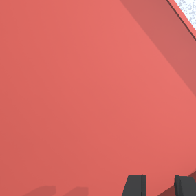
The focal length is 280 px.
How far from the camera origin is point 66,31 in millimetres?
162

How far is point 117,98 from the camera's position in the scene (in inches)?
6.82

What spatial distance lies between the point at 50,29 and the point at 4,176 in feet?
0.352

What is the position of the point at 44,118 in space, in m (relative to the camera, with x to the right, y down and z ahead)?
(-0.033, 0.013, 0.184)

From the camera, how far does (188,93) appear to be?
167 millimetres

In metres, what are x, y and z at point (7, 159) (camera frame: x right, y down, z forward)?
(-0.059, 0.041, 0.199)

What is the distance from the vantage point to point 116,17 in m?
0.156

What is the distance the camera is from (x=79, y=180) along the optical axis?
0.653 feet

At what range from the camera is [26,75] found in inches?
6.87

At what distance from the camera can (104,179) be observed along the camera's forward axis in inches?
7.74

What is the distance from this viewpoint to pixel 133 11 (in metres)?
0.153

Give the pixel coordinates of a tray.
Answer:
[62, 98]
